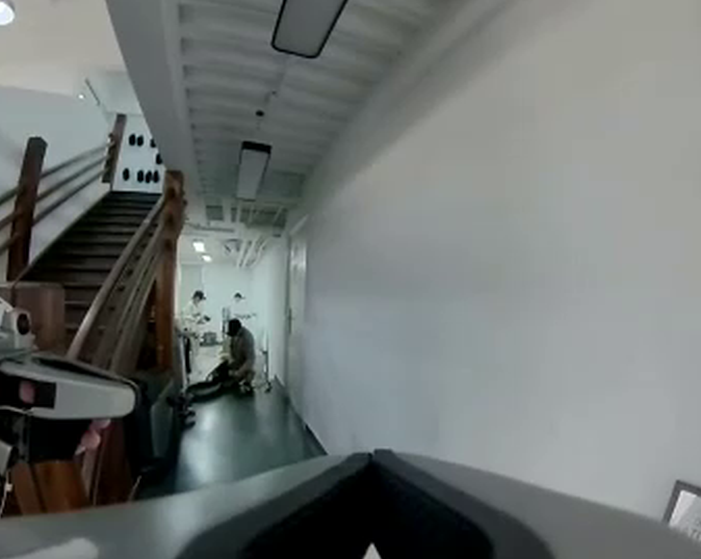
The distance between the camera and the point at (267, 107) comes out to 2.03 m.
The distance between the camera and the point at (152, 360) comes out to 2.39 m.
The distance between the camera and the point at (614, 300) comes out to 0.54 m.
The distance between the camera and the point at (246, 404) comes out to 3.41 m.
